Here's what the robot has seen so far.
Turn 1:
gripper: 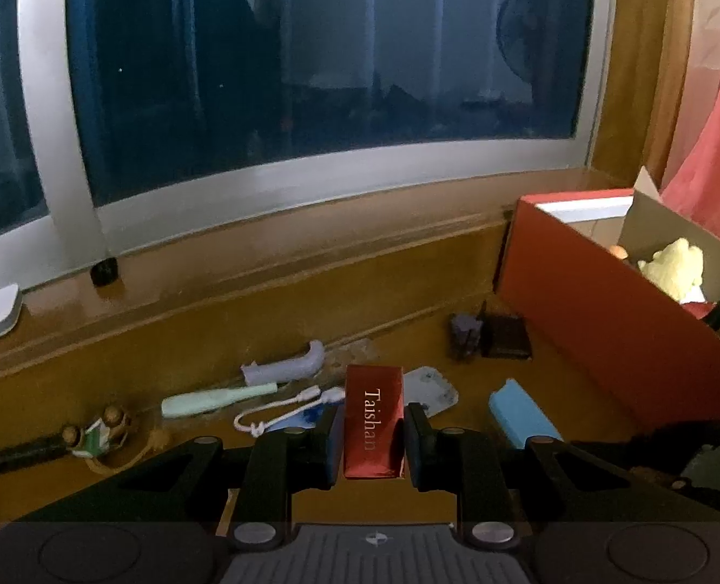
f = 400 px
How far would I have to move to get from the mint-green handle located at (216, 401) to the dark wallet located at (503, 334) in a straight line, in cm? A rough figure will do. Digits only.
26
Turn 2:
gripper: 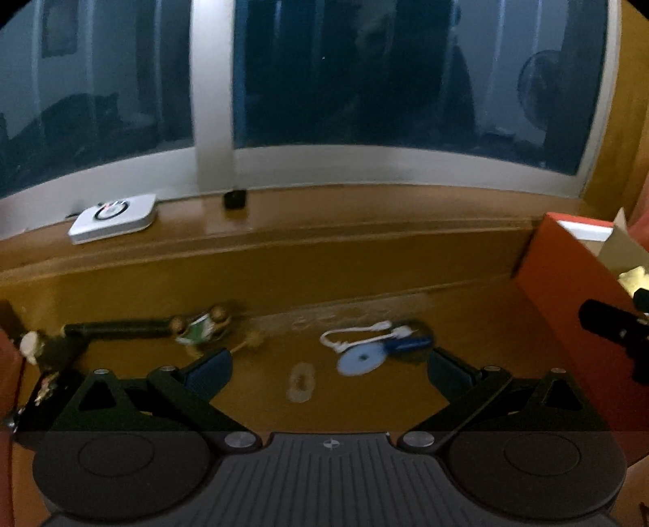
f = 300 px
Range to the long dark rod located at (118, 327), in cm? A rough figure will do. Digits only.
25
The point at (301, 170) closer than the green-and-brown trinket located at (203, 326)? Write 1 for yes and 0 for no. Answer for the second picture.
0
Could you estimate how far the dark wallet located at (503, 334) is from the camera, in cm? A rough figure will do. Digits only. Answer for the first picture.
37
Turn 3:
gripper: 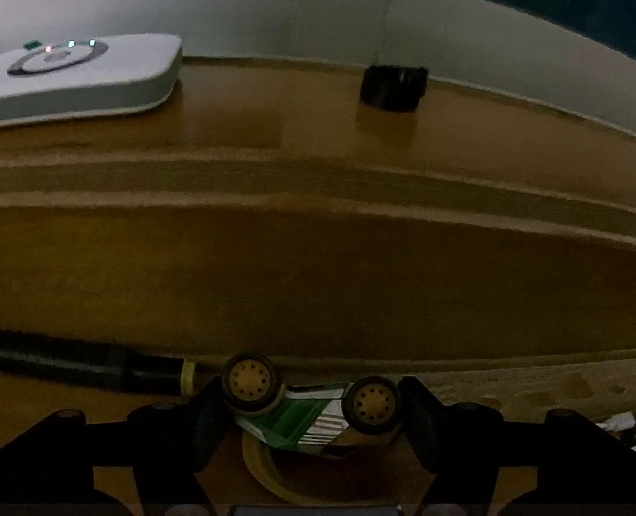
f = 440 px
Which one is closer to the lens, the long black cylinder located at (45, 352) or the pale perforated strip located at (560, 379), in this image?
long black cylinder
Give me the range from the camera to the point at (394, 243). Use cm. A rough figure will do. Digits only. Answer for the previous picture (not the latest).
30
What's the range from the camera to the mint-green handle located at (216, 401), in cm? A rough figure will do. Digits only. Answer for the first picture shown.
29
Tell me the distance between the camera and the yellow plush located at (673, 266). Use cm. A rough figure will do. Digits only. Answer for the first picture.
37
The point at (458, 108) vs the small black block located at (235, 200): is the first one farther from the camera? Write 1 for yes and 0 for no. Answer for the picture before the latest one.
1
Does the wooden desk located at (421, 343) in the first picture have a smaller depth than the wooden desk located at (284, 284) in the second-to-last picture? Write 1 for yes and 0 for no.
0
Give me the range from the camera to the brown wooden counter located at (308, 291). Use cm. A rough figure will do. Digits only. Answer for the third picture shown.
15
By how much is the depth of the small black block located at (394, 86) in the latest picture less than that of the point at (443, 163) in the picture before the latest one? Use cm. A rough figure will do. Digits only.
21
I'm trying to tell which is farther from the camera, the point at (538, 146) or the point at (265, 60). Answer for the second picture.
point at (538, 146)
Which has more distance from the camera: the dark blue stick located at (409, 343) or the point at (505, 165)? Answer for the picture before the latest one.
point at (505, 165)
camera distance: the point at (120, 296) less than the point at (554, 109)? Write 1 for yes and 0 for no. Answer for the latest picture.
1
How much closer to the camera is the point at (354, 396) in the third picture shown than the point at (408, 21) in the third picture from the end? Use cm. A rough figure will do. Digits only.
22
